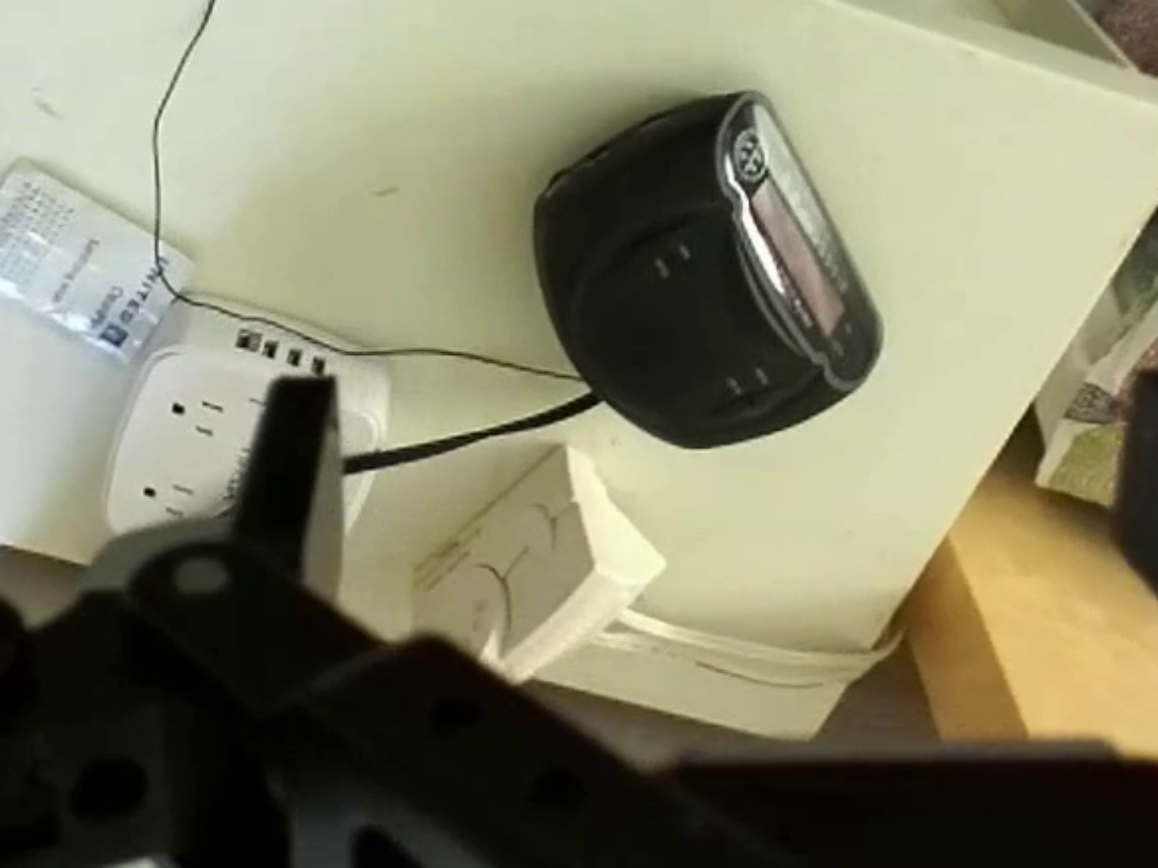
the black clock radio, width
10.9 cm

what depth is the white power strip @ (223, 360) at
55.7 cm

